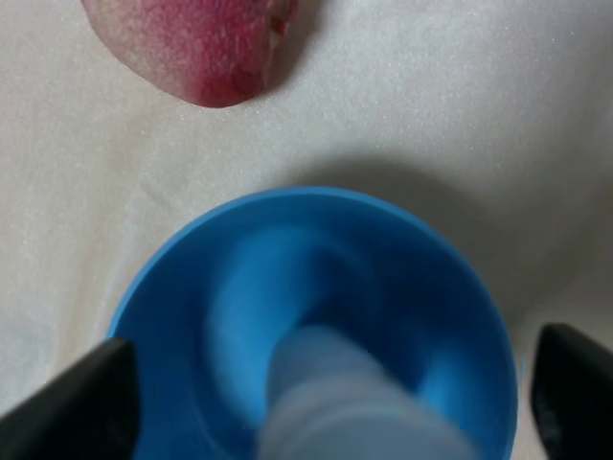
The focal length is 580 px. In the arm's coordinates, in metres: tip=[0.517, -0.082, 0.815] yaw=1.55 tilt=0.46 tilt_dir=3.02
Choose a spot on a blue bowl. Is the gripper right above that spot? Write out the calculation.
Blue bowl: at (278, 261)
Spot straight below the gripper: (309, 331)
Error right in the picture ≈ -0.011 m
Error up in the picture ≈ 0.024 m
Picture right, in the arm's axes = (cos(yaw), sin(yaw)) = (cos(1.55), sin(1.55)) = (0.021, 1.000)
Picture up, in the arm's axes = (-sin(yaw), cos(yaw)) = (-1.000, 0.021)
Move = error right × picture right + error up × picture up = -0.011 × (0.021, 1.000) + 0.024 × (-1.000, 0.021) = (-0.024, -0.010) m
New position = tip + move = (0.517, -0.082) + (-0.024, -0.010) = (0.493, -0.092) m
Distance to move = √((-0.024)² + (-0.010)²) = 0.026 m
Lined up (within 0.02 m)? 0.026 ≥ 0.02, so no
